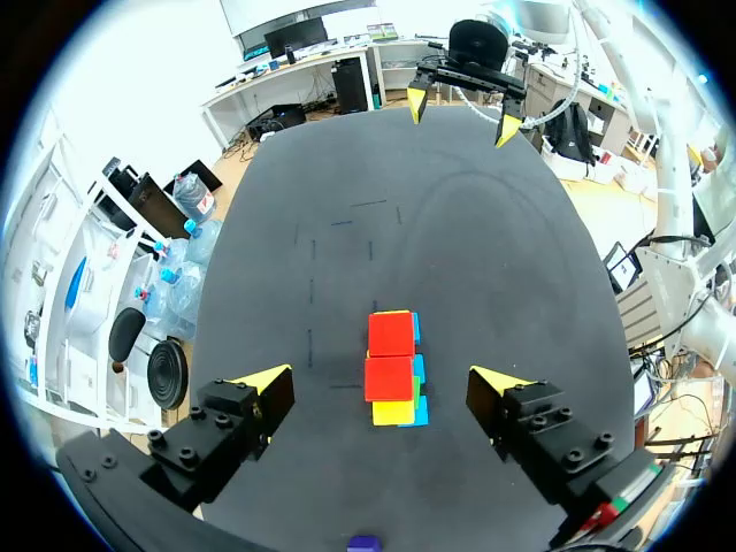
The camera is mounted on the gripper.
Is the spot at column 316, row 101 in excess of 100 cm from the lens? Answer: yes
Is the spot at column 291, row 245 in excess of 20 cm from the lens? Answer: yes
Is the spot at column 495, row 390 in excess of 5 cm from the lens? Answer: yes
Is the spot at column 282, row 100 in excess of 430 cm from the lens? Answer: no
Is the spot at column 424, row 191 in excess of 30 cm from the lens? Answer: yes
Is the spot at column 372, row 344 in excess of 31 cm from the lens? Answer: no
